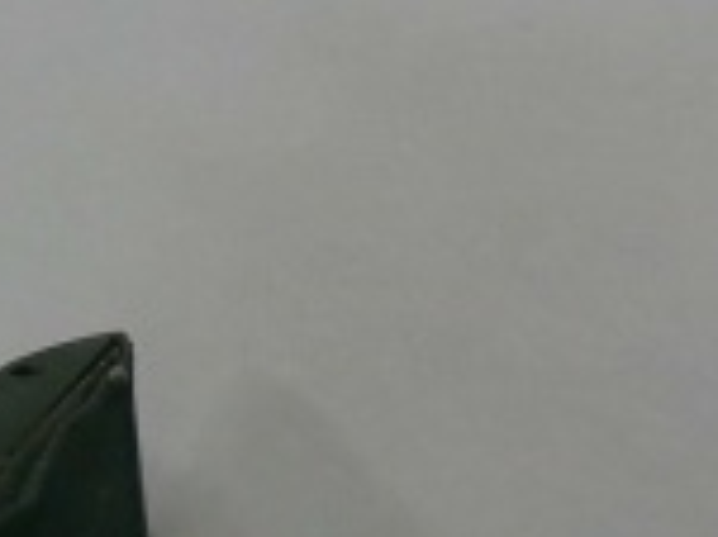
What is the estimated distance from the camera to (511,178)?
12.6cm

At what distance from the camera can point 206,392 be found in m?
0.113

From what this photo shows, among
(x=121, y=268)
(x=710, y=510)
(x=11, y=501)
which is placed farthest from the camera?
(x=121, y=268)

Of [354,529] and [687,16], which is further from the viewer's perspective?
[687,16]

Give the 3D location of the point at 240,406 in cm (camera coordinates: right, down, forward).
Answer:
(-1.3, 1.5, 11.2)

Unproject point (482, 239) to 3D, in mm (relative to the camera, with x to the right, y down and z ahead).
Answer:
(15, -3, 121)

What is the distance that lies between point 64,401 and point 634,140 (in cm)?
7.9

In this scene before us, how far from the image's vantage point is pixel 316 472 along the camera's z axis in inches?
4.22

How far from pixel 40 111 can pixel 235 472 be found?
0.057 metres

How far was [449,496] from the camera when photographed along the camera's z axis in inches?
4.12

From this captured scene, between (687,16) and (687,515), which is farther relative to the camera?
(687,16)

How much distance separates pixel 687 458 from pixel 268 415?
45mm

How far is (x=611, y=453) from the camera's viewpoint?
0.106m

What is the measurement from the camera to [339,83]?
0.444 feet

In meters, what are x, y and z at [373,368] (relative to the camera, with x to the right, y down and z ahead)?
(0.002, 0.011, 0.113)

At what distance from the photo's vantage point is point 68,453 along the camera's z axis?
0.247 feet

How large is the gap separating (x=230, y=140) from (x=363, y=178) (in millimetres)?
18

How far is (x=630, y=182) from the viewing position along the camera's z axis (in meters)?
0.125

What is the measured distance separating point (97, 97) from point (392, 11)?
0.132ft

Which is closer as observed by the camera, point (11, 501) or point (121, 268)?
point (11, 501)

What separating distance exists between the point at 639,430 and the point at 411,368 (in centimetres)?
2.6

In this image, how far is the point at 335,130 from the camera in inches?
5.17

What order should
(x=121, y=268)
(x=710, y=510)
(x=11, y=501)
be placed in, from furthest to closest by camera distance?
(x=121, y=268) > (x=710, y=510) > (x=11, y=501)
